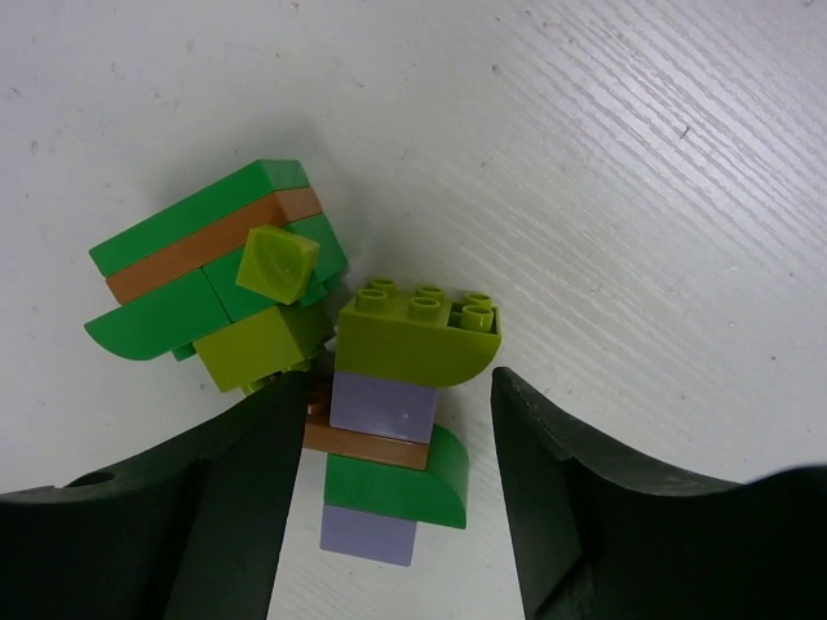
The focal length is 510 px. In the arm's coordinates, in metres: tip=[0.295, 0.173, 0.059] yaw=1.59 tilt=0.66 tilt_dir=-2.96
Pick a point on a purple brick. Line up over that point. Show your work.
Purple brick: pixel (368, 406)
Where the gripper would land: (400, 375)
Gap right in the picture ~ -0.009 m
Gap up in the picture ~ -0.011 m
Picture right, in the arm's axes = (cos(yaw), sin(yaw)) = (cos(1.59), sin(1.59)) = (-0.019, 1.000)
Picture up, in the arm's axes = (-sin(yaw), cos(yaw)) = (-1.000, -0.019)
Move = gap right * picture right + gap up * picture up = -0.009 * (-0.019, 1.000) + (-0.011) * (-1.000, -0.019) = (0.011, -0.009) m
Target = tip + move = (0.295, 0.173) + (0.011, -0.009) = (0.306, 0.164) m
Distance to move = sqrt(0.011**2 + (-0.009)**2) = 0.014 m
Lined up before moving (within 0.02 m)? 0.014 < 0.02, so yes
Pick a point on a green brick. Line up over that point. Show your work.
Green brick: pixel (262, 177)
Where the gripper would land: (400, 375)
Gap right in the picture ~ -0.037 m
Gap up in the picture ~ 0.058 m
Picture right, in the arm's axes = (cos(yaw), sin(yaw)) = (cos(1.59), sin(1.59)) = (-0.019, 1.000)
Picture up, in the arm's axes = (-sin(yaw), cos(yaw)) = (-1.000, -0.019)
Move = gap right * picture right + gap up * picture up = -0.037 * (-0.019, 1.000) + 0.058 * (-1.000, -0.019) = (-0.057, -0.038) m
Target = tip + move = (0.295, 0.173) + (-0.057, -0.038) = (0.238, 0.135) m
Distance to move = sqrt((-0.057)**2 + (-0.038)**2) = 0.069 m
Lined up before moving (within 0.02 m)? 0.069 >= 0.02, so no
